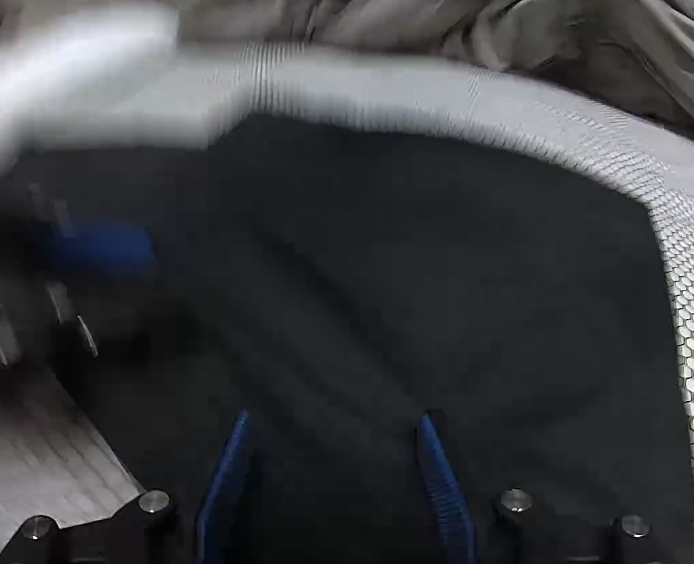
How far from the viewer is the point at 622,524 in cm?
6.0

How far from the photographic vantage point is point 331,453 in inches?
4.77

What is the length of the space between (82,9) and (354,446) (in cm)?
152.7

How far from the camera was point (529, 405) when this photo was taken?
136 millimetres

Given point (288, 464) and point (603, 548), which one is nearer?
point (603, 548)

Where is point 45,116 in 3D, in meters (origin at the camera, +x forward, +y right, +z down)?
(0.538, -0.510, -0.300)

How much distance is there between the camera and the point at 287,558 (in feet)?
0.328

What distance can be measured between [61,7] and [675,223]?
1566mm

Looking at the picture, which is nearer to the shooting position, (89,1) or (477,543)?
(477,543)

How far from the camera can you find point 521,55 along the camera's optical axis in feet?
1.928

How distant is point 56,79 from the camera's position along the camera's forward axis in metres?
0.540

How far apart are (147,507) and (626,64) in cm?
81.2

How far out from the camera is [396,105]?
1.545 feet

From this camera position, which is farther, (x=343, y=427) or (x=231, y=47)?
(x=231, y=47)

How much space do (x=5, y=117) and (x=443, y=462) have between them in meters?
0.733

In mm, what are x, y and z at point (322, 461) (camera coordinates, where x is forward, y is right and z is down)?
(119, -7, 55)

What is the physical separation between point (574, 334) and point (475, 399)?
62 millimetres

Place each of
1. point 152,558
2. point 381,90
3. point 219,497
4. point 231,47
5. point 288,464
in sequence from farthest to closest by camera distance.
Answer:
point 231,47 → point 381,90 → point 288,464 → point 219,497 → point 152,558

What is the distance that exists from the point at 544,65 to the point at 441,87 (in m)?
0.237

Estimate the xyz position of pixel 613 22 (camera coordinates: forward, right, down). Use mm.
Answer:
(458, 417, -415)

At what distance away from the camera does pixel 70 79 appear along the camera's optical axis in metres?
0.569

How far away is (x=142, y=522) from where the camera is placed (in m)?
0.063

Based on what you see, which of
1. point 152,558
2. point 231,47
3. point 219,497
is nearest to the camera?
point 152,558
